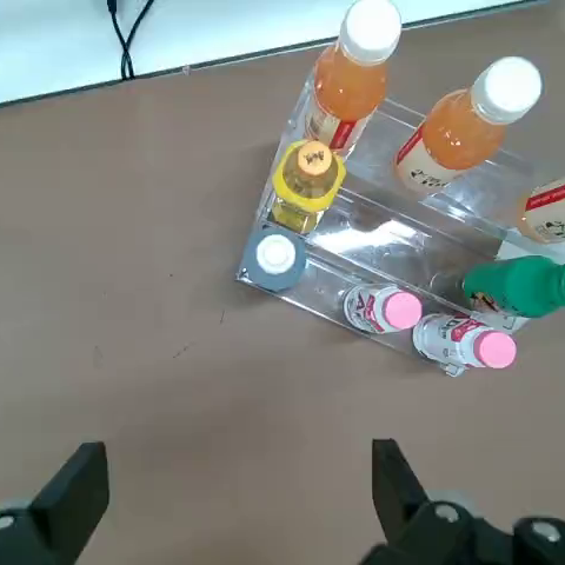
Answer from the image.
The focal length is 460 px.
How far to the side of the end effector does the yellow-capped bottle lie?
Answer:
4.2 centimeters right
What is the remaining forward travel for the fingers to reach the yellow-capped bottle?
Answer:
roughly 23.5 centimeters
